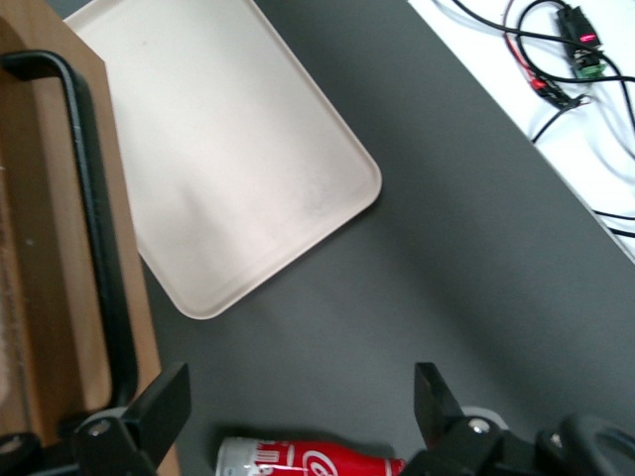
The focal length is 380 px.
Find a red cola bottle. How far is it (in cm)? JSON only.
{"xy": [308, 462], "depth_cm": 37.7}
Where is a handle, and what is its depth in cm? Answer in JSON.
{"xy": [98, 249], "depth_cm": 16.9}
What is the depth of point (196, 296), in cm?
42.7
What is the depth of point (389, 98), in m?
0.44
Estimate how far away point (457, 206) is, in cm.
43.3
